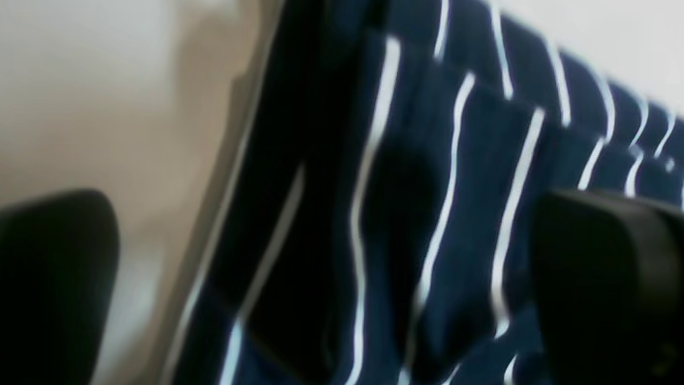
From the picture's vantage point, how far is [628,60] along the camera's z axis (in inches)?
7.47

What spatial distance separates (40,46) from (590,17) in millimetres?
162

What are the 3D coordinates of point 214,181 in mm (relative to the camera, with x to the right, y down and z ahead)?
(-28, -2, 116)

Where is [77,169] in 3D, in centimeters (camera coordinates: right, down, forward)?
(-5.2, -0.4, 10.3)

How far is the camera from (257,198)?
119 millimetres

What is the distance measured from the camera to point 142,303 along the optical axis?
10.7 centimetres

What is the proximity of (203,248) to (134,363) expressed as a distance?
1.09 inches

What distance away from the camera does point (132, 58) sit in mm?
109

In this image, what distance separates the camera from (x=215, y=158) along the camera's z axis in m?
0.117

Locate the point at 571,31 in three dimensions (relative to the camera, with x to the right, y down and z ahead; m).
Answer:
(0.073, -0.051, 0.176)

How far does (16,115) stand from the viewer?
0.323 feet

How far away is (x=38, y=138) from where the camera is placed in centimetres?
10.0

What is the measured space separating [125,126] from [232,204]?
0.027 metres

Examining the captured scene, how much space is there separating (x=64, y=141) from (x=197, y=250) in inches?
1.31

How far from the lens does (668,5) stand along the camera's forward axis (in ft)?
0.670

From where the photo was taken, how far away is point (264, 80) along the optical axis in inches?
4.77

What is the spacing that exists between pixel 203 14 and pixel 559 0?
115mm
